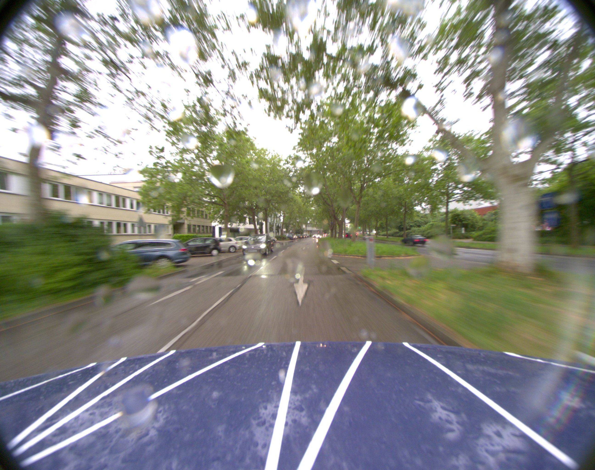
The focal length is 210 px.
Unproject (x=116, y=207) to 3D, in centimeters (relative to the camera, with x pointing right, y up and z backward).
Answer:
(-2060, 340, -2356)

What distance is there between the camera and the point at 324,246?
18314 mm

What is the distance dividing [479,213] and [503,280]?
4083cm

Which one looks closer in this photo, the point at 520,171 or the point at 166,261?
the point at 520,171

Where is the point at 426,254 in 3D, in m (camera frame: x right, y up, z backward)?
(10.34, -1.39, -16.92)

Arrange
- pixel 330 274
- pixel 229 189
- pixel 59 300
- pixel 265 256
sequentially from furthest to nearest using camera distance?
pixel 229 189
pixel 265 256
pixel 330 274
pixel 59 300

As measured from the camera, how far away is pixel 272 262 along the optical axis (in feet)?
39.6

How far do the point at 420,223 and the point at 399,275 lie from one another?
57.8 meters

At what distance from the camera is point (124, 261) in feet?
25.2

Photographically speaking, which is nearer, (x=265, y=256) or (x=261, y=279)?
(x=261, y=279)

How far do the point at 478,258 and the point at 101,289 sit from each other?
19.1 meters

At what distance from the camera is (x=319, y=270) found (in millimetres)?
9327

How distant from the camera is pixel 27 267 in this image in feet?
15.7

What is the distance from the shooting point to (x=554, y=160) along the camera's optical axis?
17.2 m

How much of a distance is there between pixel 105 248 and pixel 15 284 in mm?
2109

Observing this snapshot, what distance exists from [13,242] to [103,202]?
65.4ft

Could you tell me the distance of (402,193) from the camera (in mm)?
34486

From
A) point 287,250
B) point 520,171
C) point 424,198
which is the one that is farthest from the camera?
point 424,198

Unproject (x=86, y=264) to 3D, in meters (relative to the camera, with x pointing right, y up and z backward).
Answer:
(-6.06, -0.77, -5.97)

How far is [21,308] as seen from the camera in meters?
4.46

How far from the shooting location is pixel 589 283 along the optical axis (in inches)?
224

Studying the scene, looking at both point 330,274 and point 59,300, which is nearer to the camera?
point 59,300

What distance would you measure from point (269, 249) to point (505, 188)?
13.3 metres
